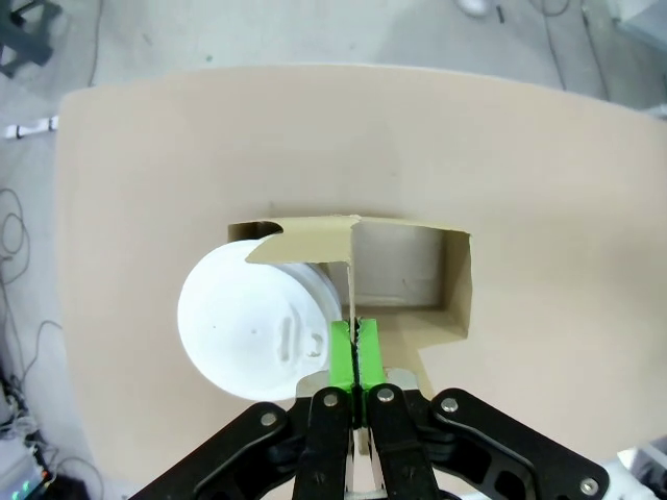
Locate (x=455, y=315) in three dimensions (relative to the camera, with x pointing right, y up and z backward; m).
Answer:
(0.142, -0.069, -0.420)

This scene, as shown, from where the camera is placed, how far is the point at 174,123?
424 millimetres

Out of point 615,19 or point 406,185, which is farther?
point 615,19

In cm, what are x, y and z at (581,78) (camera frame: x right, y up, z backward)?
(104.3, 74.5, -122.6)

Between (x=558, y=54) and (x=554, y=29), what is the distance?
0.127 m

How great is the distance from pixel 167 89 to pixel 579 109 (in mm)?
558

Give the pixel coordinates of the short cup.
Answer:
(255, 331)

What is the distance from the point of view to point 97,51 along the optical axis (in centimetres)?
122.1

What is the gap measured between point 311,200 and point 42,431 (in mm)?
2044

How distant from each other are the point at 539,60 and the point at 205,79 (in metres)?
1.397

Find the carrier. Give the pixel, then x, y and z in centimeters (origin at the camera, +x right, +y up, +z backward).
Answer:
(450, 282), at (13.9, -3.2, -43.3)

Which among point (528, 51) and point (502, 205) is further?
point (528, 51)

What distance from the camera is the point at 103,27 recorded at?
1.210m

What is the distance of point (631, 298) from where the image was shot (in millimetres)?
451

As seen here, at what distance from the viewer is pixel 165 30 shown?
121.6cm

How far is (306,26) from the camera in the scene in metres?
1.218

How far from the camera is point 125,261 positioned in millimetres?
441

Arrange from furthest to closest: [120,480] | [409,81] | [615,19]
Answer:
1. [615,19]
2. [120,480]
3. [409,81]

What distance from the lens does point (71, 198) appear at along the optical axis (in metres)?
0.432
